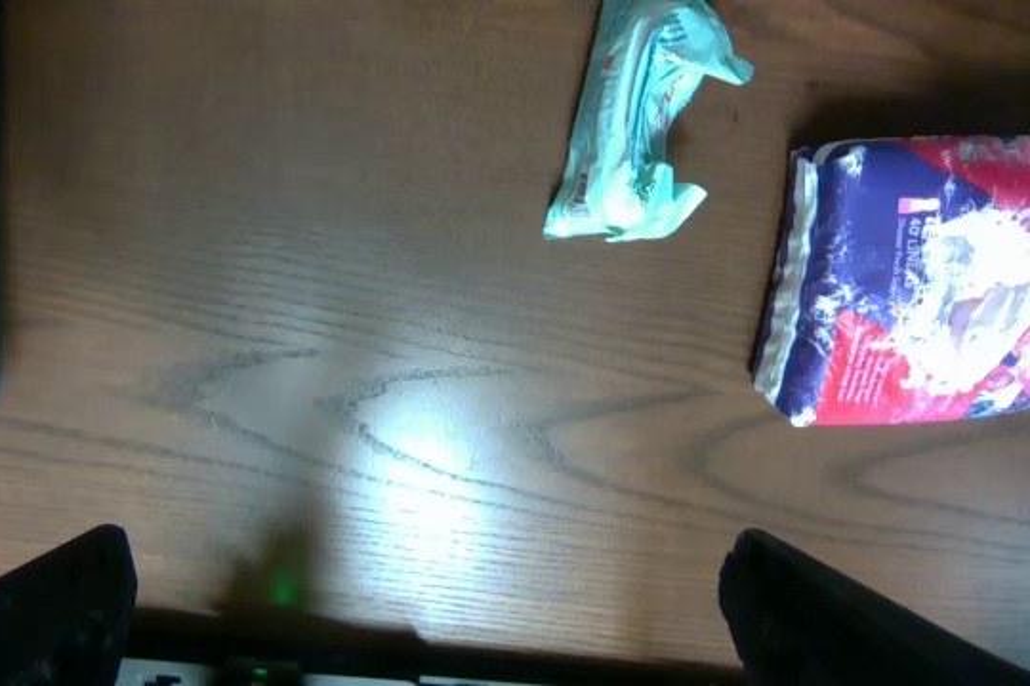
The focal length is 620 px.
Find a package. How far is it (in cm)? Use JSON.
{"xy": [891, 345], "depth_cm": 28.6}
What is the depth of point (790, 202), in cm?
30.9
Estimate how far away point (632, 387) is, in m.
0.35
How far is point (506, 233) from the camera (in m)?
0.32
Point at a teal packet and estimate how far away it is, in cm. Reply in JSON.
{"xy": [662, 46], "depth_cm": 24.6}
